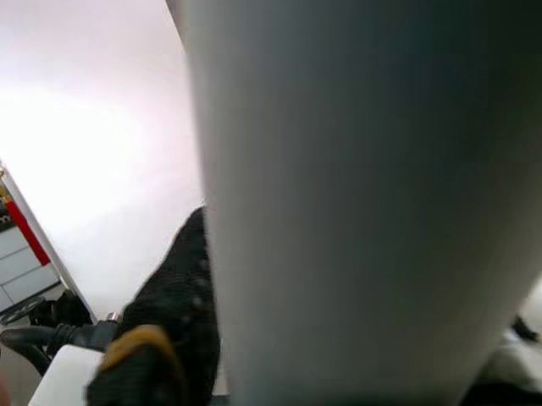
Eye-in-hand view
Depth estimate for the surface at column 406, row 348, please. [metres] 0.061
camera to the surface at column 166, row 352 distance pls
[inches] 2.5
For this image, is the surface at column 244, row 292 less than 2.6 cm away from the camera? No
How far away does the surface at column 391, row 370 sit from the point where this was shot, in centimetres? 6.3
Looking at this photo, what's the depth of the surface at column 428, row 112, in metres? 0.043
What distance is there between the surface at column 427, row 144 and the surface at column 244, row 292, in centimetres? 3.9
